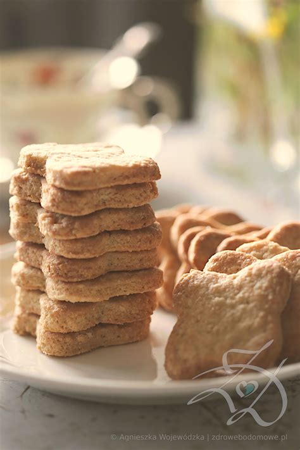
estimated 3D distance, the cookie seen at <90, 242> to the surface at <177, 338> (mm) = 52
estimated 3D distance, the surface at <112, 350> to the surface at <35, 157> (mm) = 88
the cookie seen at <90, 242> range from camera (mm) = 401
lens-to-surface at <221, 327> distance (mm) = 383
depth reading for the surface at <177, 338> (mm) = 389
